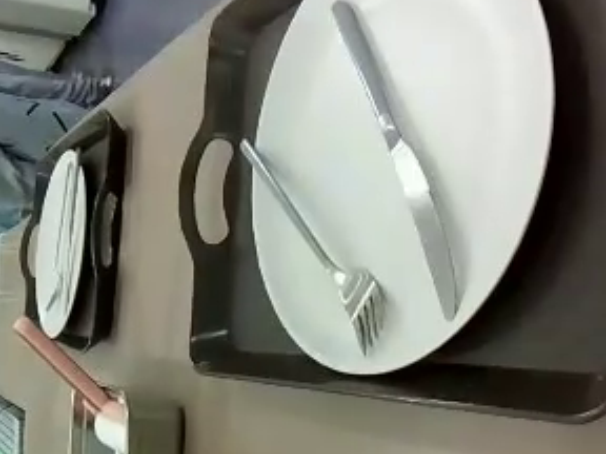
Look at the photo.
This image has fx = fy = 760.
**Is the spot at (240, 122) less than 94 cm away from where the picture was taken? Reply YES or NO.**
YES

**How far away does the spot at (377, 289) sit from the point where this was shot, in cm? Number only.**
41.4

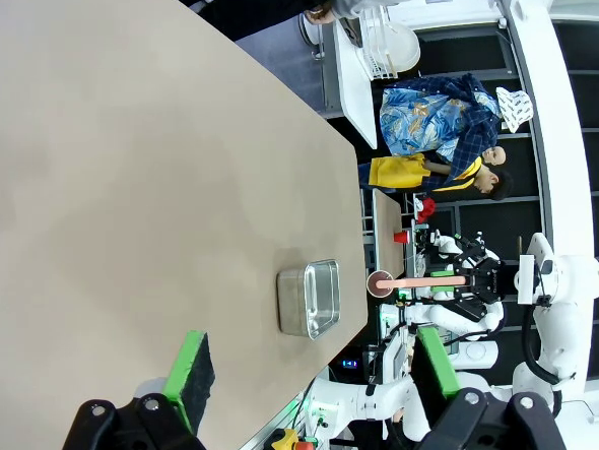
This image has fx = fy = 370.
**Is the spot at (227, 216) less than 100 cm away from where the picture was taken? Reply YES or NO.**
YES

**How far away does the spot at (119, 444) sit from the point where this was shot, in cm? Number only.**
8.7

